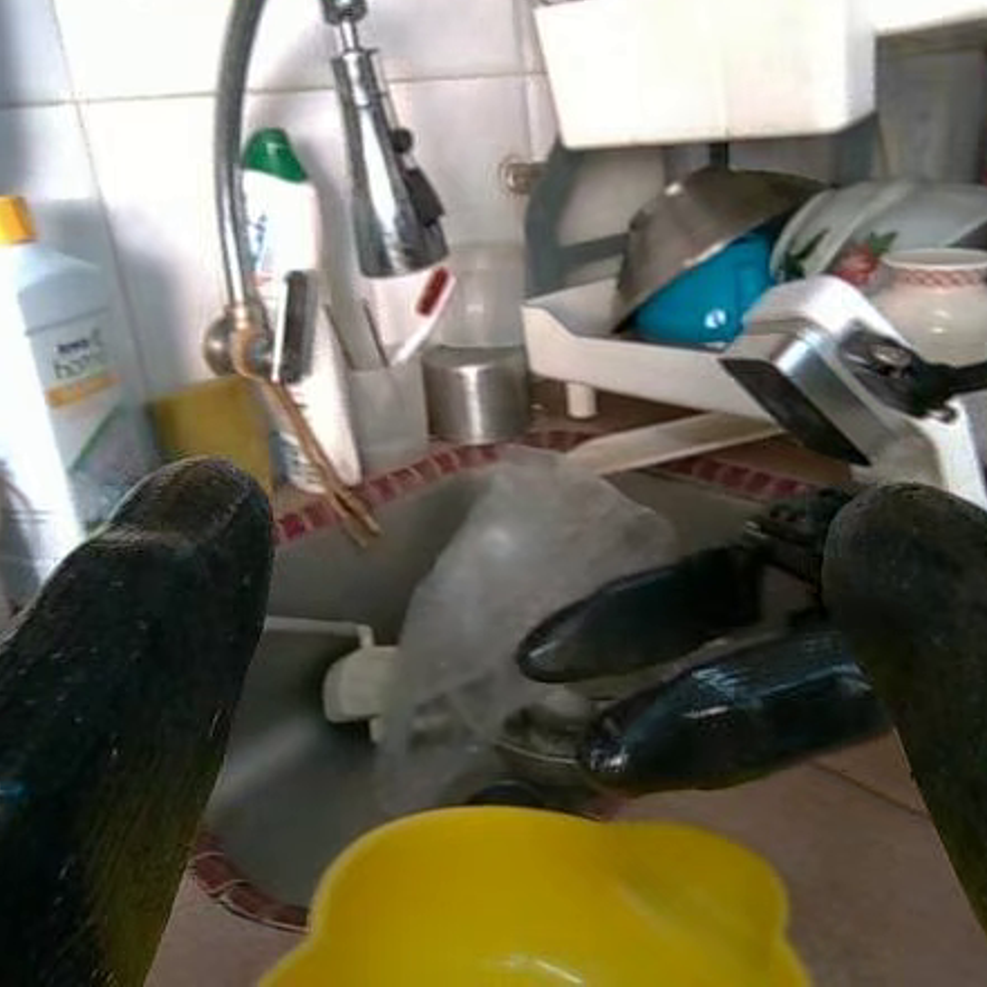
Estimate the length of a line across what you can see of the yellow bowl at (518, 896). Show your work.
Actual span ≈ 11.1 cm
Edges: (316, 896), (786, 896)
Apparent span = 786 − 316 = 470 px
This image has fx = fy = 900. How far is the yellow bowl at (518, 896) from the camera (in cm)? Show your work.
Distance = focal length × actual span / apparent span = 900 × 11.1 / 470 = 21.3 cm
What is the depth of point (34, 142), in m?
0.532
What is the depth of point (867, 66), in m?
0.517
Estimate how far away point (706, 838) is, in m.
0.244
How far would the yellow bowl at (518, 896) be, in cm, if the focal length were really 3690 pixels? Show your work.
Distance = focal length × actual span / apparent span = 3690 × 11.1 / 470 = 87.1 cm
